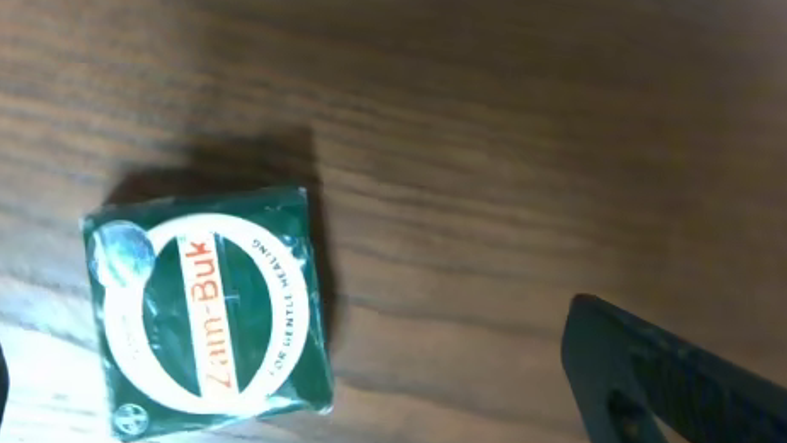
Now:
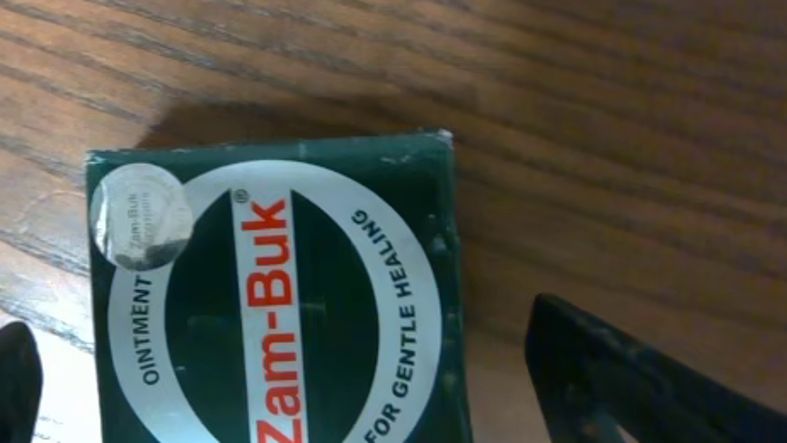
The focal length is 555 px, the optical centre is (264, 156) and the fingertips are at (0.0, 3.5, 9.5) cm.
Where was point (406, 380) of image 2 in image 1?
[289, 336]
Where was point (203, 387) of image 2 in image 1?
[169, 355]
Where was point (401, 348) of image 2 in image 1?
[285, 317]
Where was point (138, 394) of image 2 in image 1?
[128, 366]
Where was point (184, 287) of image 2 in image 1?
[152, 295]
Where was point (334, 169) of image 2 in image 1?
[238, 216]
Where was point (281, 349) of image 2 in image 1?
[215, 326]
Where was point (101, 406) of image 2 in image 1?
[105, 376]
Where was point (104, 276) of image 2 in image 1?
[99, 294]
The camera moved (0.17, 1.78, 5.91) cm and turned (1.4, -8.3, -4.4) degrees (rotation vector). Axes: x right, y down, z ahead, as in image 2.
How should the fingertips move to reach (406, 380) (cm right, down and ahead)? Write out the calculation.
Match in image 1: (289, 336)
Lens distortion: small
Corrected for the turn = (289, 336) rotated by (-1.4, 8.3, 4.4) degrees = (356, 359)
Disparity in x = 356 - 406 = -50 px
Pixels from centre = 356 - 264 = 92 px
Depth = (focal length * move right - pixels from centre * move ahead) / disparity = (555 * 0.17 - 92 * 5.91) / (-50) = (94.35 - 543.72) / (-50) = -449.37 / (-50) = 9.0 cm
Right of the camera = (x - centre x) * depth / focal length = (406 - 264) * 9.0 / 555 = 2.3 cm
Down from the camera = (y - centre y) * depth / focal length = (380 - 156) * 9.0 / 555 = 3.6 cm
Offset = (right, down, depth) - fingertips = (2.3, 3.6, 9.0) - (0.0, 3.5, 9.5) = (2.3, 0.1, -0.5) cm
Between the fingers? maybe
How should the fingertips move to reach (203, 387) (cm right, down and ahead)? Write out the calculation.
Match in image 1: (169, 355)
Lens distortion: small
Corrected for the turn = (169, 355) rotated by (-1.4, 8.3, 4.4) degrees = (234, 362)
Disparity in x = 234 - 203 = 31 px
Pixels from centre = 234 - 264 = -30 px
Depth = (focal length * move right - pixels from centre * move ahead) / disparity = (555 * 0.17 - (-30) * 5.91) / 31 = (94.35 - (-177.3)) / 31 = 271.65 / 31 = 8.8 cm
Right of the camera = (x - centre x) * depth / focal length = (203 - 264) * 8.8 / 555 = -1.0 cm
Down from the camera = (y - centre y) * depth / focal length = (387 - 156) * 8.8 / 555 = 3.7 cm
Offset = (right, down, depth) - fingertips = (-1.0, 3.7, 8.8) - (0.0, 3.5, 9.5) = (-1.0, 0.2, -0.7) cm
Between the fingers? yes
